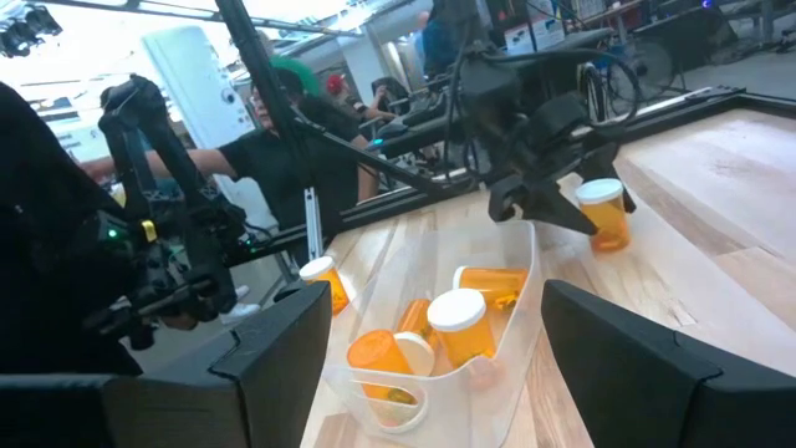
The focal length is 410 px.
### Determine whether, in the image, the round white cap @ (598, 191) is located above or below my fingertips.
above

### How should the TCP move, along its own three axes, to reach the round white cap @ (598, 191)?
right by 0.186 metres; down by 0.051 metres; forward by 0.293 metres

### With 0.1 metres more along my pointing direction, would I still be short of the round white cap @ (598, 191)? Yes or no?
yes

